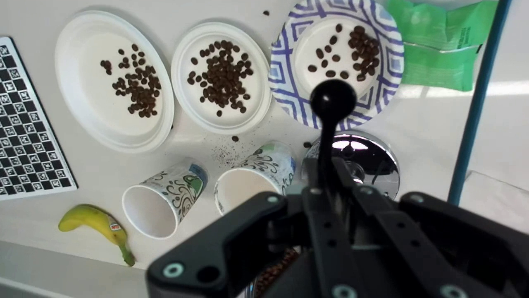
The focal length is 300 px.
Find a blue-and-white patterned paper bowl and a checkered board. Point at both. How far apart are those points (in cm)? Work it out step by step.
Blue-and-white patterned paper bowl: pixel (315, 15), depth ≈ 33.3 cm
Checkered board: pixel (35, 174), depth ≈ 60.3 cm
Gap across the image ≈ 54.8 cm
Depth gap = 60.3 - 33.3 = 27.0 cm
Distance = sqrt(gap across the image^2 + depth gap^2) = sqrt(54.8^2 + 27.0^2) = 61.1 cm
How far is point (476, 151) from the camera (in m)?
0.350
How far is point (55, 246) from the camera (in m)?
0.741
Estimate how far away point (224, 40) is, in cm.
39.3
